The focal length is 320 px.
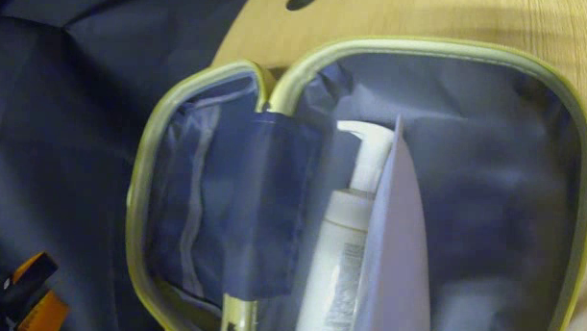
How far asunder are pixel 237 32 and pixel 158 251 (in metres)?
0.376

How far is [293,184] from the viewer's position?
0.236 metres

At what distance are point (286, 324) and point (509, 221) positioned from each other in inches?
7.56

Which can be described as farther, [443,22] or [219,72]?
[219,72]

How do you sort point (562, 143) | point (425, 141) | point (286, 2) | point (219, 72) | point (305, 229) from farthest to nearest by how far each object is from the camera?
1. point (286, 2)
2. point (219, 72)
3. point (305, 229)
4. point (425, 141)
5. point (562, 143)

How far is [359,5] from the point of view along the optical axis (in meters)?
0.322

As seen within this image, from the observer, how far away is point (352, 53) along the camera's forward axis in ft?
0.677

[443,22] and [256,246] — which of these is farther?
[443,22]

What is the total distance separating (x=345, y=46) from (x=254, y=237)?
6.55 inches

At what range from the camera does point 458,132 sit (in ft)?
0.605

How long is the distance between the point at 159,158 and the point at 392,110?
28.6 centimetres

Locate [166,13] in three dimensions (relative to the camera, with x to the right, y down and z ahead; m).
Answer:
(-0.268, -0.328, 0.487)

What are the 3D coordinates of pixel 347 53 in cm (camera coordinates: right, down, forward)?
(3.3, -9.2, 20.7)

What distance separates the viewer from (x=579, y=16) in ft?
0.531

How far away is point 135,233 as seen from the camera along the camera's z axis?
0.332 metres

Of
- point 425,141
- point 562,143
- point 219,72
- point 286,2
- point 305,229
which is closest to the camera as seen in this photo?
point 562,143

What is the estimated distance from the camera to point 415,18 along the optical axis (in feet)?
0.904

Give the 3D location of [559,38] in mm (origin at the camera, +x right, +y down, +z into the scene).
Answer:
(214, -143, 172)

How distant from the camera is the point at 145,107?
681 mm

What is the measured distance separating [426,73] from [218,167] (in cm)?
22.2

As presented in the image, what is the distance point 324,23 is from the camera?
13.47 inches

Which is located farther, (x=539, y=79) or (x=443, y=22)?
(x=443, y=22)

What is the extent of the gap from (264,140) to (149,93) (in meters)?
0.565
